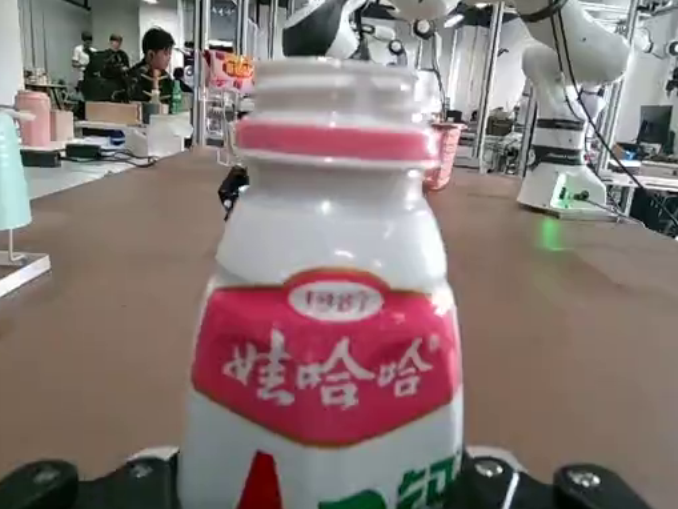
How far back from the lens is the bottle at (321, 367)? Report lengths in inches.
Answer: 3.1 in
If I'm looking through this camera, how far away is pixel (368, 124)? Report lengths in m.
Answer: 0.084 m
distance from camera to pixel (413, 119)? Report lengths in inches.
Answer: 3.5 in
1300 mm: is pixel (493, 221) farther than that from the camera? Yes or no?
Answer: no
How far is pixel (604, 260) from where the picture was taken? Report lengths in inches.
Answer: 30.9 in
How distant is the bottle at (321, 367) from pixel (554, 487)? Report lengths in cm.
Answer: 5.4 cm
